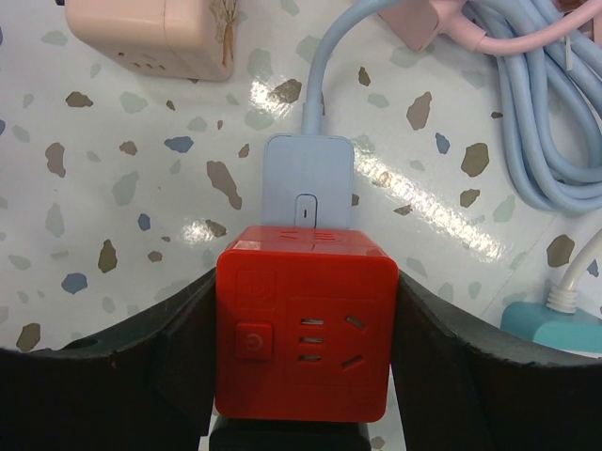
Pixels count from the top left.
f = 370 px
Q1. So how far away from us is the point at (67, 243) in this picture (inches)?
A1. About 8.4 in.

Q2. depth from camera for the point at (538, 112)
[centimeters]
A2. It's 18.8 cm away.

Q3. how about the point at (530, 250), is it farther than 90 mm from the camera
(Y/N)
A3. Y

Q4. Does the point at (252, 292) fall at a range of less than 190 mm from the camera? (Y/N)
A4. Y

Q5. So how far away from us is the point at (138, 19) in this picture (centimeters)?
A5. I'd estimate 14.5 cm.

